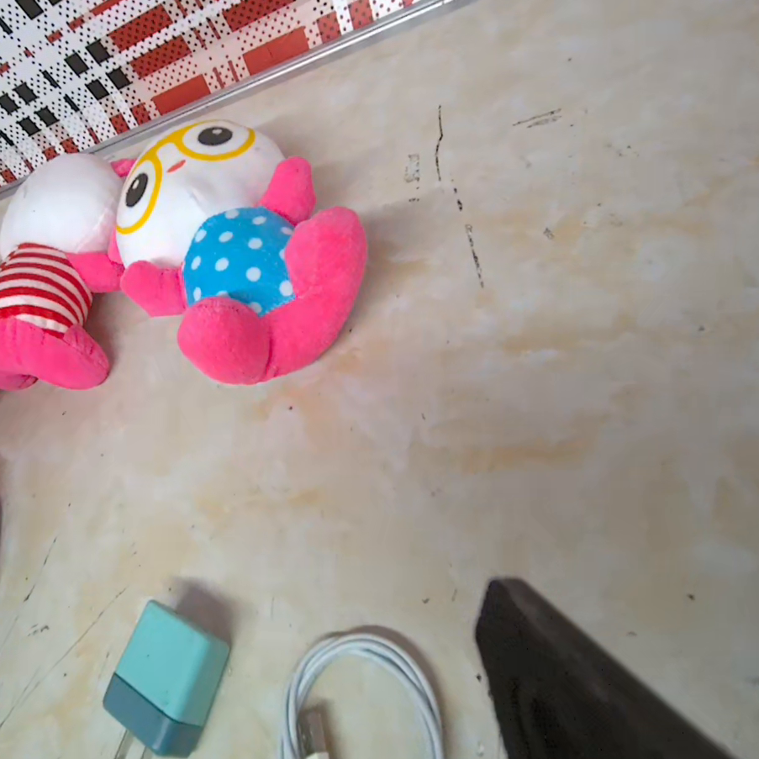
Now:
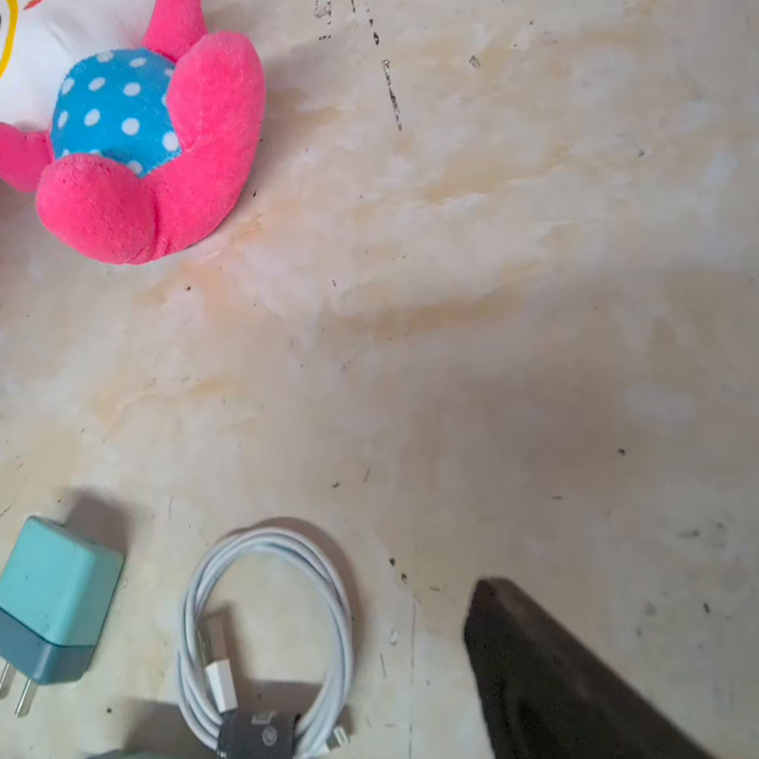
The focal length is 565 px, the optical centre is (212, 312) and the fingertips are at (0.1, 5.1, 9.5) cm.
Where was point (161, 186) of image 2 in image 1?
[276, 324]
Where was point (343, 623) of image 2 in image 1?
[435, 730]
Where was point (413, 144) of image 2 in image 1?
[494, 300]
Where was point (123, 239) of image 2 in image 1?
[244, 367]
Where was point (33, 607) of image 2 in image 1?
[153, 683]
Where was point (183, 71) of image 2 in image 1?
[302, 236]
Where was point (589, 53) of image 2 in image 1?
[652, 236]
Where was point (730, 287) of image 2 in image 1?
out of view
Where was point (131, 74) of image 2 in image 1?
[254, 230]
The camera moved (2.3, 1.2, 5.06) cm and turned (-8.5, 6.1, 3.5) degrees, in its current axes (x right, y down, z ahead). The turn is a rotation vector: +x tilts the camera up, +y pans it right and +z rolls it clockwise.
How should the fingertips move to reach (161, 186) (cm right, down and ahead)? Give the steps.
Match in image 1: (276, 324)
Lens distortion: small
Without the rotation = (276, 324) rotated by (8.5, -6.1, -3.5) degrees = (214, 238)
Disparity in x = 214 − 161 = 53 px
Pixels from centre = 214 − 212 = 2 px
Depth = (focal length × move right − pixels from centre × move ahead) / disparity = (565 × 2.3 − 2 × 5.06) / 53 = (1299.5 − 10.12) / 53 = 1289.38 / 53 = 24.3 cm
Right of the camera ≈ -2.2 cm
Down from the camera ≈ -5.1 cm
From the fingertips = (right, down, depth) − fingertips = (-2.2, -5.1, 24.3) − (0.1, 5.1, 9.5) = (-2.3, -10.2, 14.8) cm
Between the fingers? no
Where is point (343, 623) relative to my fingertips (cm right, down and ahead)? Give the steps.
Match in image 1: (435, 730)
Lens distortion: small, but non-square pixels can throw off triangulation
Depth ≈ 18.2 cm
Right of the camera ≈ 4.2 cm
Down from the camera ≈ 9.4 cm
From the fingertips = (right, down, depth) − fingertips = (4.2, 9.4, 18.2) − (0.1, 5.1, 9.5) = (4.1, 4.3, 8.7) cm
Between the fingers? no
